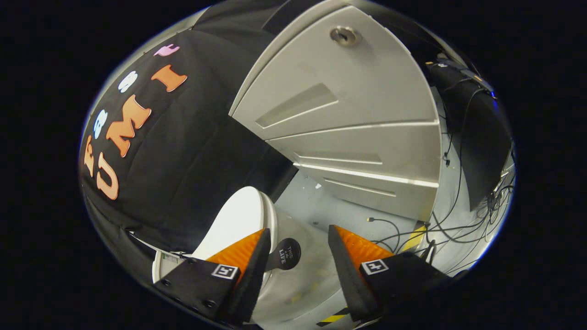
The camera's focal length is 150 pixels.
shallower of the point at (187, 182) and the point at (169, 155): The point at (169, 155).
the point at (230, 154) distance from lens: 721 mm.
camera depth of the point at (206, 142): 625 mm.
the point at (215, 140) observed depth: 649 mm.
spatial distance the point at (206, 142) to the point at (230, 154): 148 mm.
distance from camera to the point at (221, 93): 574 mm.
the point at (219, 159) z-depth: 693 mm.
